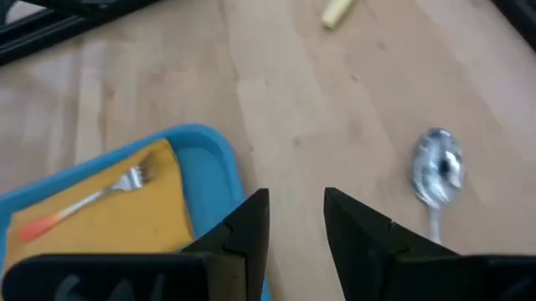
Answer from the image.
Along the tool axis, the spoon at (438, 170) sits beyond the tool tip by 0.121 m.
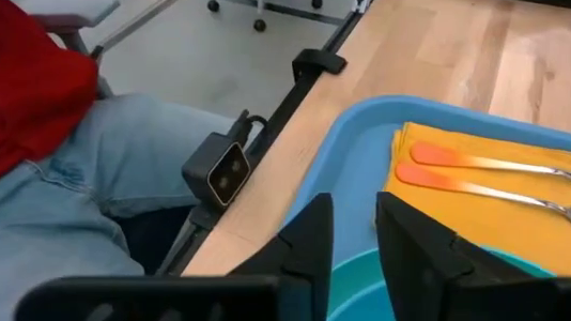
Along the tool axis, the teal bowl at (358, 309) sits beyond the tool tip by 0.083 m.
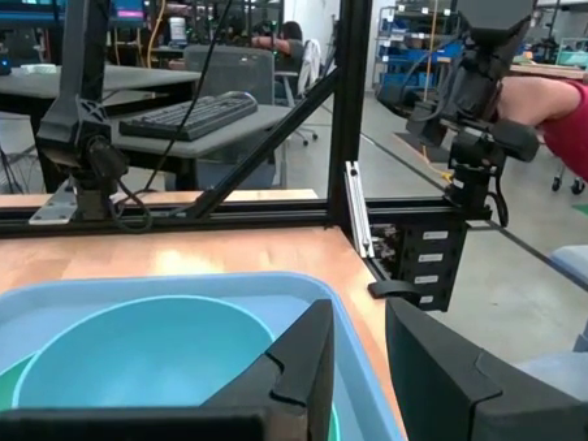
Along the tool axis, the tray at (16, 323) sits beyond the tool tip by 0.257 m.
